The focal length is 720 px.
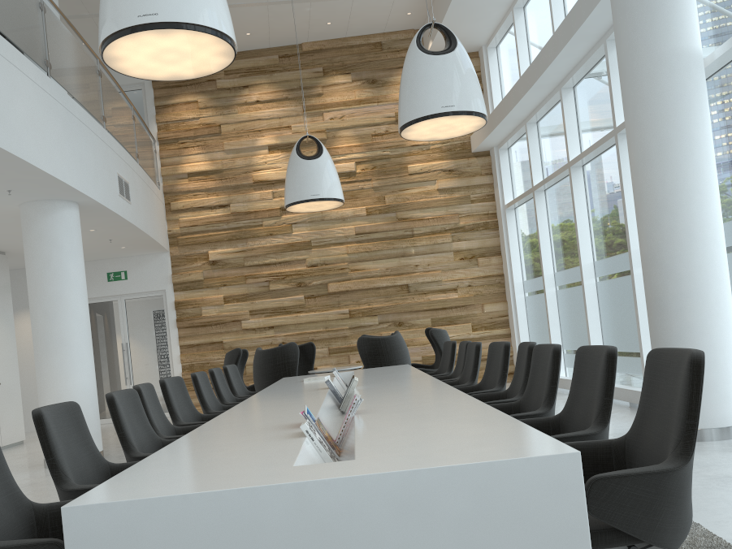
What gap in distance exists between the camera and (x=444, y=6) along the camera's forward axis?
12.0 m

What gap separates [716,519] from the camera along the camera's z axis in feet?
12.1

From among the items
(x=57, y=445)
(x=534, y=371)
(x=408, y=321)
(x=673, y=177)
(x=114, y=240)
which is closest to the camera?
(x=57, y=445)

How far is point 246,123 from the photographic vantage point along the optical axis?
13681 mm

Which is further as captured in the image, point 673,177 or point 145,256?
point 145,256

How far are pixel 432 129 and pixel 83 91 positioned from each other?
14.8 ft

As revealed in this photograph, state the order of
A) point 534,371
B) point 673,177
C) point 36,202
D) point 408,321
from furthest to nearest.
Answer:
point 408,321 → point 36,202 → point 673,177 → point 534,371

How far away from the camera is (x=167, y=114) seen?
13703 mm

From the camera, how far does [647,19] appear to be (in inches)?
239

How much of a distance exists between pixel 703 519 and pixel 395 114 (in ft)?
35.5

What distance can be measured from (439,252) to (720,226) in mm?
7592

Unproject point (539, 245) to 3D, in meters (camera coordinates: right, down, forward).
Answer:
(2.75, -0.45, 11.58)

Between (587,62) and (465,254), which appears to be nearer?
(587,62)

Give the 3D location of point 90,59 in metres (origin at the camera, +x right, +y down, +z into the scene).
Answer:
(-3.55, -2.76, 9.39)

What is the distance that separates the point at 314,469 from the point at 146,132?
11586 millimetres

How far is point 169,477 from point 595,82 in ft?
27.8

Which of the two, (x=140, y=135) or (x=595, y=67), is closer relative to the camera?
(x=595, y=67)

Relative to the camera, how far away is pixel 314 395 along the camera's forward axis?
525 centimetres

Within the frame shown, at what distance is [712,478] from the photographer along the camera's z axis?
454 cm

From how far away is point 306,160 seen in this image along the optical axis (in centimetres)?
1032

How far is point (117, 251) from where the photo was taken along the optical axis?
12.8 meters

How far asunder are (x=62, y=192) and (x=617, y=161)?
257 inches

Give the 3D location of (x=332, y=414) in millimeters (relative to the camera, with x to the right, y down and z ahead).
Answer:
(-215, 905, 4602)
